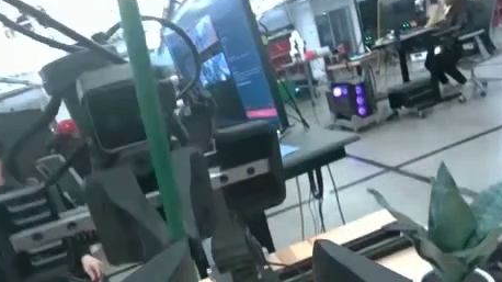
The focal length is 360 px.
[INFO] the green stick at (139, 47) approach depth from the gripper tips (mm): 41
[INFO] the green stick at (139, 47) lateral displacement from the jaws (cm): left: 3.8
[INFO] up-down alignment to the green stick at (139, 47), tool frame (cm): up: 5.9
